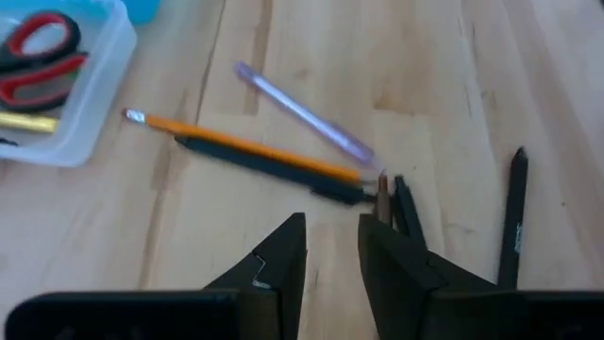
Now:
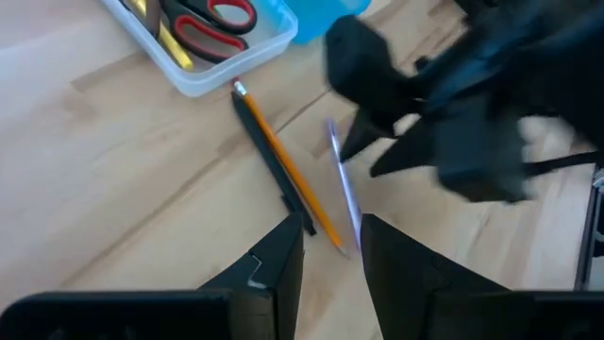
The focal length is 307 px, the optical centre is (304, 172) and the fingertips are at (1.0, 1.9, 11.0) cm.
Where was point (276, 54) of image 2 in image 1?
[133, 47]
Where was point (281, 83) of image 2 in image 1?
[163, 71]
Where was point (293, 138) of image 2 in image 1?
[218, 110]
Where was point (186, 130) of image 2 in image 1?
[107, 199]
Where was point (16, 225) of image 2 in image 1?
out of view
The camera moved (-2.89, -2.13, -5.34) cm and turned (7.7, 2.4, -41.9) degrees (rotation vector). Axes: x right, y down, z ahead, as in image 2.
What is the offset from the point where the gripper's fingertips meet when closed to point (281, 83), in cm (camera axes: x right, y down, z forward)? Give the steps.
Same point in image 1: (163, 71)
Lens distortion: small
With the camera's turn undone = (163, 71) rotated by (-7.7, -2.4, 41.9) degrees = (242, 42)
Shift in y = 42 - 83 = -41 px
Pixels from centre = 42 - 172 = -130 px
Depth = (focal length · move down - pixels from centre · move ahead) / shift = (307 · (-2.13) - (-130) · (-5.34)) / (-41) = (-653.91 - 694.2) / (-41) = -1348.11 / (-41) = 32.9 cm
Right of the camera = (x - centre x) · depth / focal length = (281 - 304) · 32.9 / 307 = -2.5 cm
Down from the camera = (y - centre y) · depth / focal length = (83 - 172) · 32.9 / 307 = -9.5 cm
From the fingertips = (right, down, depth) - fingertips = (-2.5, -9.5, 32.9) - (1.0, 1.9, 11.0) = (-3.5, -11.4, 21.9) cm
Between the fingers? no
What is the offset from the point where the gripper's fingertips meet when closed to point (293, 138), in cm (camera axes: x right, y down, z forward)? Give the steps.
Same point in image 1: (218, 110)
Lens distortion: small
With the camera's turn undone = (218, 110) rotated by (-7.7, -2.4, 41.9) degrees = (256, 103)
Shift in x = 256 - 293 = -37 px
Pixels from centre = 256 - 304 = -48 px
Depth = (focal length · move right - pixels from centre · move ahead) / shift = (307 · (-2.89) - (-48) · (-5.34)) / (-37) = (-887.23 - 256.32) / (-37) = -1143.55 / (-37) = 30.9 cm
Right of the camera = (x - centre x) · depth / focal length = (293 - 304) · 30.9 / 307 = -1.1 cm
Down from the camera = (y - centre y) · depth / focal length = (138 - 172) · 30.9 / 307 = -3.4 cm
From the fingertips = (right, down, depth) - fingertips = (-1.1, -3.4, 30.9) - (1.0, 1.9, 11.0) = (-2.1, -5.3, 19.9) cm
Between the fingers? no
